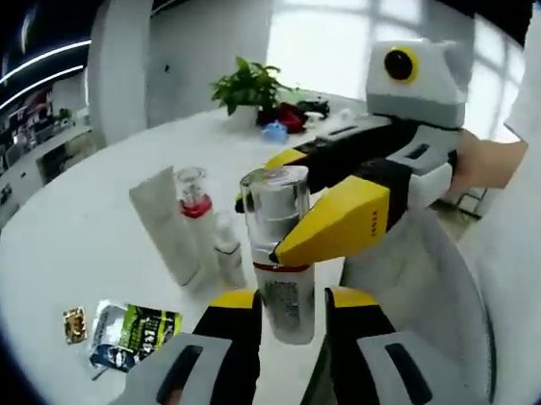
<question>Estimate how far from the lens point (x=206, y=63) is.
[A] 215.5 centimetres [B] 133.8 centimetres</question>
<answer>[A]</answer>
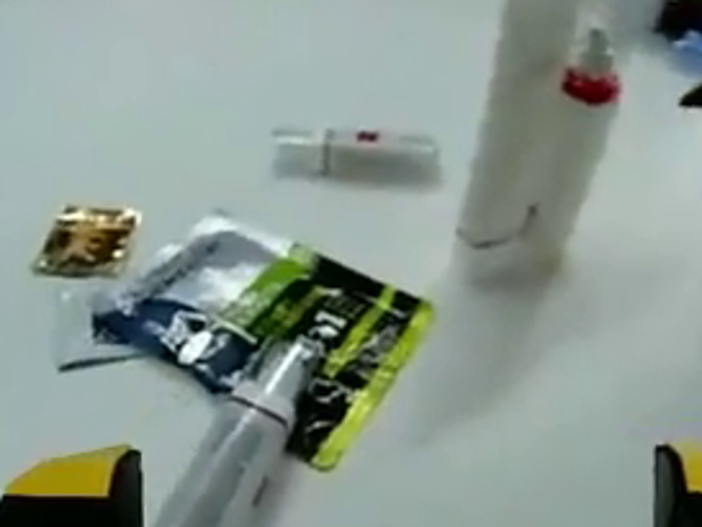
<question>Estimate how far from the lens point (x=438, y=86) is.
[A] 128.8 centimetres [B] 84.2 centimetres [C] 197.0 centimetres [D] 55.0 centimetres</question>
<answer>[D]</answer>
